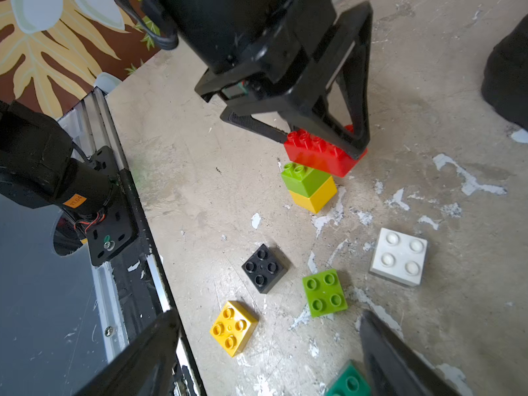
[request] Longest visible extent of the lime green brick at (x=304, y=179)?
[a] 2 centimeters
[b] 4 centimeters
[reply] [b]
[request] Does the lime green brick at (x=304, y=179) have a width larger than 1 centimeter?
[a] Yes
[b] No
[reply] [a]
